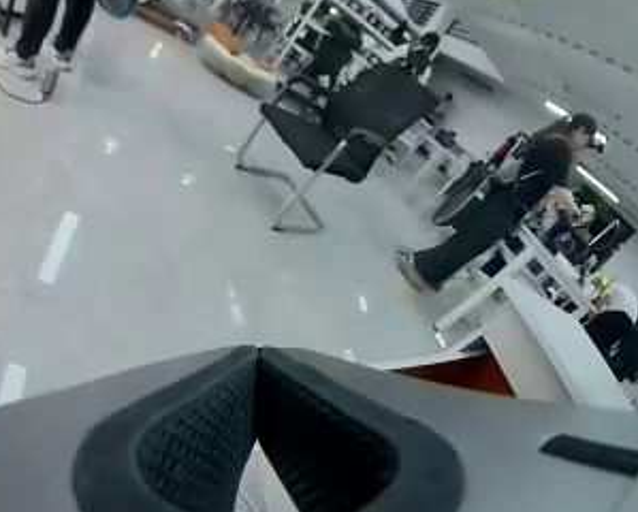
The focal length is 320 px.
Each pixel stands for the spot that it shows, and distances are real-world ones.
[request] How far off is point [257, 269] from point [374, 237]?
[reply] The distance is about 1.31 meters.
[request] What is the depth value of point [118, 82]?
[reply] It's roughly 1.54 meters from the lens.
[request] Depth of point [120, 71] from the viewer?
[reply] 1.64 meters from the camera.
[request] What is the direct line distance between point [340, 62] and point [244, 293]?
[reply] My estimate is 3.67 meters.
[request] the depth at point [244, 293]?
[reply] About 1.21 meters from the camera.
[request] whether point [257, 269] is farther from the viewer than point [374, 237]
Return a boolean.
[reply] False
